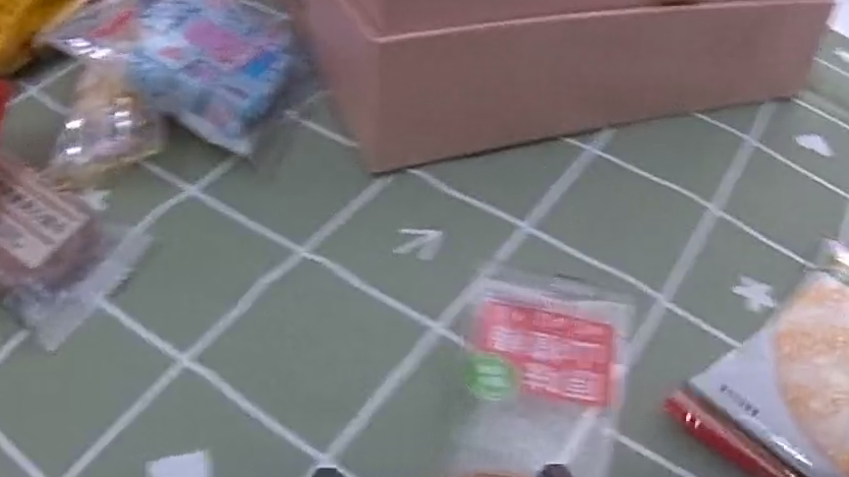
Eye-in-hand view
Q: The pink box at (x=714, y=14) is where the red label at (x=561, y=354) has to end up. Which way does it move, left or right?
Options: left | right
A: right
Q: Tell me whether the pink box at (x=714, y=14) needs to go down or up in the image to reach the red label.
Options: up | down
A: down
